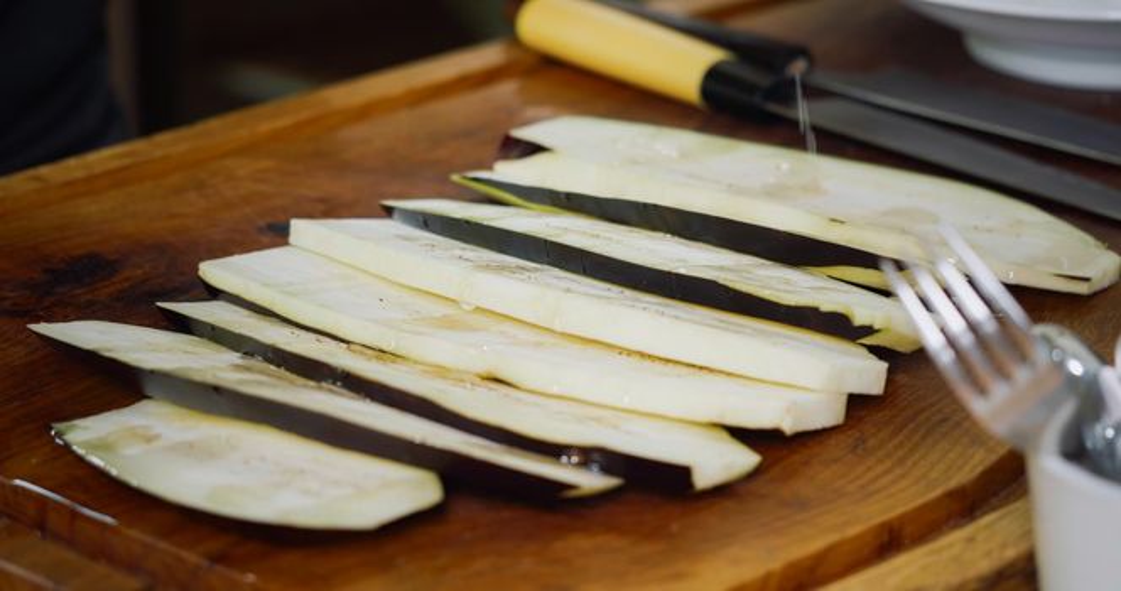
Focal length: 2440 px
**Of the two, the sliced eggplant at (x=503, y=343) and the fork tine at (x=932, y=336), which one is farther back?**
the sliced eggplant

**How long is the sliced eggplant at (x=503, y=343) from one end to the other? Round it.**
18 centimeters

